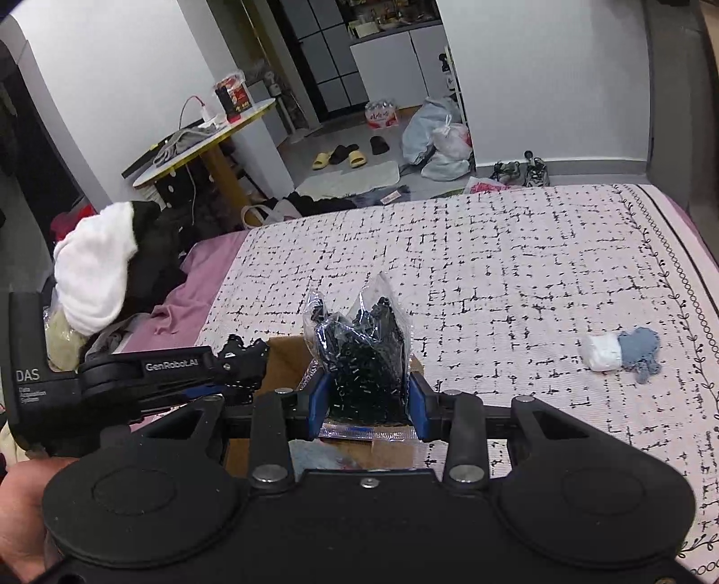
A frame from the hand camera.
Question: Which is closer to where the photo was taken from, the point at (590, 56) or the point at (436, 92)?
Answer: The point at (590, 56).

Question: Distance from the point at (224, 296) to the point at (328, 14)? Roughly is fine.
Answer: 299 cm.

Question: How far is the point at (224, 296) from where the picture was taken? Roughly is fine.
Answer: 65 cm.

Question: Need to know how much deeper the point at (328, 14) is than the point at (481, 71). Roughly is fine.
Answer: 112 cm.

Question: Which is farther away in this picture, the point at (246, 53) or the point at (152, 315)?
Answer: The point at (246, 53).

